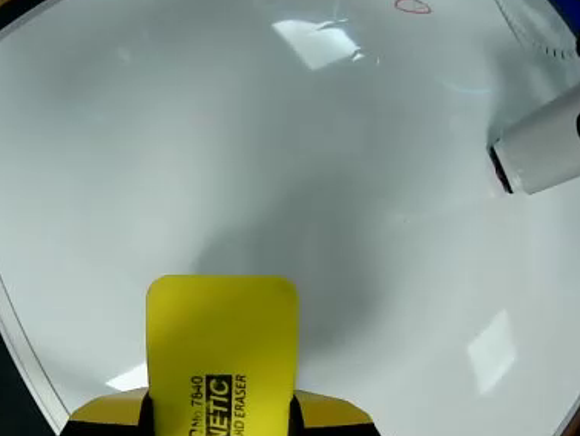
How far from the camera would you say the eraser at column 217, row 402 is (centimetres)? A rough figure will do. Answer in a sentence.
The eraser at column 217, row 402 lies at roughly 9 centimeters from the camera.
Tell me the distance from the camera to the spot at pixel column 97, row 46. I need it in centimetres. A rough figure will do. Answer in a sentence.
Judging by eye, the spot at pixel column 97, row 46 is 17 centimeters from the camera.
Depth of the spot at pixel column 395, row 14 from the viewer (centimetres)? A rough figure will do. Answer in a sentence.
The spot at pixel column 395, row 14 appears at a camera distance of 22 centimeters.
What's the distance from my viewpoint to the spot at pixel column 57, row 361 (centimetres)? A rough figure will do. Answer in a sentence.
From the viewpoint of this photo, the spot at pixel column 57, row 361 is 13 centimeters away.
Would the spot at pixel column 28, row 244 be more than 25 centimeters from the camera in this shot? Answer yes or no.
No.
